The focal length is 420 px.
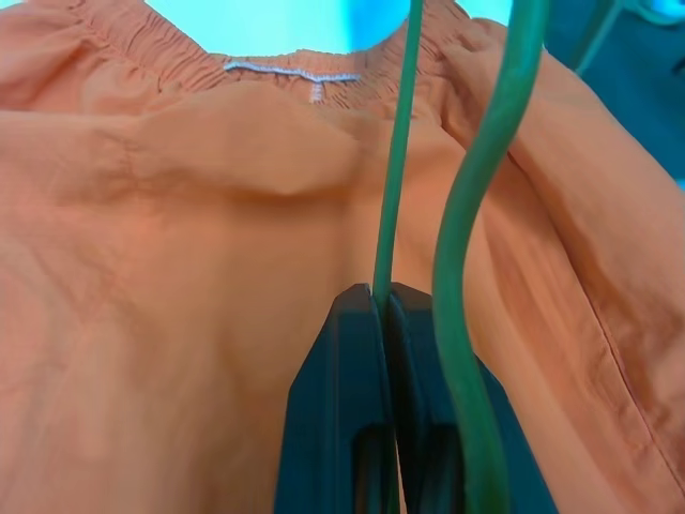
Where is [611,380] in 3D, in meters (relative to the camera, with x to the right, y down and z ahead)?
(0.091, 0.042, 0.144)

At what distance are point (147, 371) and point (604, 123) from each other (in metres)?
0.190

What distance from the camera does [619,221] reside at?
0.472 ft

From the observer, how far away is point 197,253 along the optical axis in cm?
16.4

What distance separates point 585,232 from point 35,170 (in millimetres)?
208

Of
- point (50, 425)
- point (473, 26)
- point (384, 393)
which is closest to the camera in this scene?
point (384, 393)

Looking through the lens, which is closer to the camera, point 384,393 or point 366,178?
point 384,393

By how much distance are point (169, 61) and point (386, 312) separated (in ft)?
0.583

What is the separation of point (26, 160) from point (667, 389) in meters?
0.241

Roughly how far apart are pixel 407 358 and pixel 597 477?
4.03 inches

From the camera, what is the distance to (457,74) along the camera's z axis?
193 mm

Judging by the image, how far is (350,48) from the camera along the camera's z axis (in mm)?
227

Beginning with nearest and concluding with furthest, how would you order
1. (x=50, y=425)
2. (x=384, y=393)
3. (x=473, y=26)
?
1. (x=384, y=393)
2. (x=50, y=425)
3. (x=473, y=26)

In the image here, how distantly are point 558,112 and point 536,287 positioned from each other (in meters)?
0.068

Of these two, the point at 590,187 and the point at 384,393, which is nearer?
the point at 384,393

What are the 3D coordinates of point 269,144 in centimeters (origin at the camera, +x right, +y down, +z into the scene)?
(-2.7, -4.2, 15.5)

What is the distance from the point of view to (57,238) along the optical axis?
161mm

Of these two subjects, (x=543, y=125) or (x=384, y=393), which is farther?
(x=543, y=125)

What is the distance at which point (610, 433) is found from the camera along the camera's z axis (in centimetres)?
13.6

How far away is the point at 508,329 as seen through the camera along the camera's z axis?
15.1 centimetres

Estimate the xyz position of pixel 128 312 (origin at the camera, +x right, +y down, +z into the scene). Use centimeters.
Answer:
(-8.0, 2.0, 15.6)

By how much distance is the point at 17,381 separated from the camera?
144 mm

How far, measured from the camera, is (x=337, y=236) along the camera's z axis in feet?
0.548
